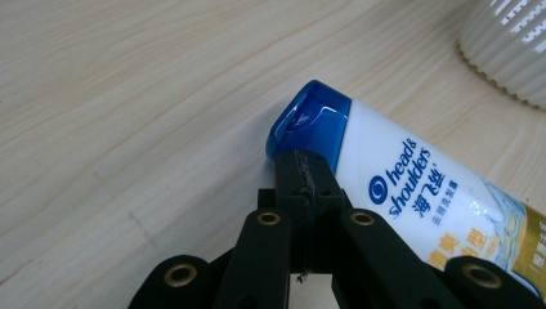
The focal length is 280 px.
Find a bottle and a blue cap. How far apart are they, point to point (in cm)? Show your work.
Bottle: pixel (452, 215), depth ≈ 10.7 cm
Blue cap: pixel (308, 129), depth ≈ 10.2 cm
Gap across the image ≈ 6.6 cm
Depth gap = 10.7 − 10.2 = 0.5 cm
Straight-line distance = √(gap across the image² + depth gap²) = √(6.6² + 0.5²) = 6.6 cm
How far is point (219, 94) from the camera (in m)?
0.152
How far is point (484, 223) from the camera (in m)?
0.113
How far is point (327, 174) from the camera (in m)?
0.087
